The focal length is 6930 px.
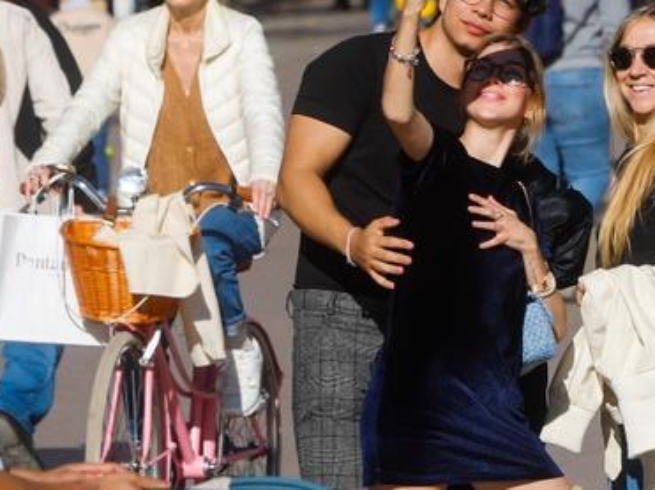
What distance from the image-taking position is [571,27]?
27307 mm

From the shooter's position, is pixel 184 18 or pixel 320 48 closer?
pixel 184 18

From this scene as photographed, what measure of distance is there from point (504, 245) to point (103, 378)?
204 inches

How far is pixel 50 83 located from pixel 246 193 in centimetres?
295

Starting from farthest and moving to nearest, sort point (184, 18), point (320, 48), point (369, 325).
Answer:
point (320, 48)
point (184, 18)
point (369, 325)

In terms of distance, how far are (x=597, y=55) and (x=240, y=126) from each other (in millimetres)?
8224

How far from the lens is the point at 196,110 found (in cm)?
1940

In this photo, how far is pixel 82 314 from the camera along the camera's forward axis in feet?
59.3

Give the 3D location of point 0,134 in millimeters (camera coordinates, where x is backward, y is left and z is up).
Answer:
(-21013, 989, 334)

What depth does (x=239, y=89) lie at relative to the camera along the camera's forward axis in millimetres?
19367

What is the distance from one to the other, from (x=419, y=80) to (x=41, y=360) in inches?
244

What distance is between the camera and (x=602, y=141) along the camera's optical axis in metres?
28.0

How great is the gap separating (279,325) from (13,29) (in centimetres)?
503

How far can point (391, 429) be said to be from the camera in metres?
12.9

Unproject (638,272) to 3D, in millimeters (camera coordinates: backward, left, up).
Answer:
(-13582, -609, -54)

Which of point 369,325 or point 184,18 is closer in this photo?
point 369,325

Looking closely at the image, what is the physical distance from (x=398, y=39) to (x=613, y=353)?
3.07ft

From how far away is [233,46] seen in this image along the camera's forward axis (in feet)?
63.8

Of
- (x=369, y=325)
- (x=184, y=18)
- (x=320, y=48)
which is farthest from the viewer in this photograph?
(x=320, y=48)

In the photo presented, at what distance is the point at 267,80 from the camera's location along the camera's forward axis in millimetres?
19395

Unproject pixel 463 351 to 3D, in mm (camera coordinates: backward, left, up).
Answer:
(-12745, -250, -196)

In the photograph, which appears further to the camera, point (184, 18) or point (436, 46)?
point (184, 18)

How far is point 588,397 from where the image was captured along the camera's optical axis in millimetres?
13519
